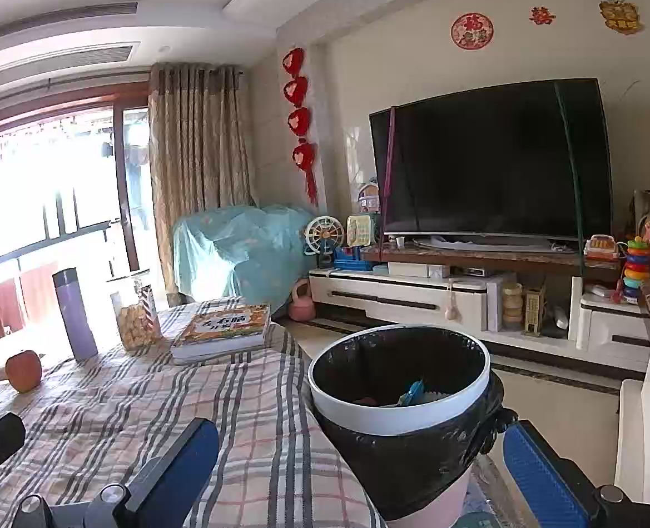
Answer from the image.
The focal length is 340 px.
camera depth of point (127, 102) (metres): 2.35
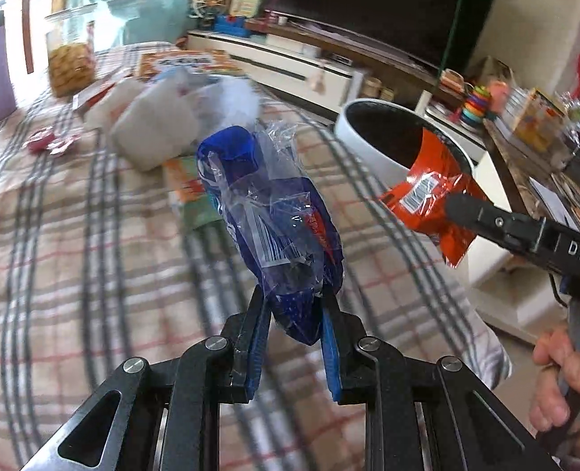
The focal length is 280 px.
camera depth of point (499, 224) (metres): 0.12
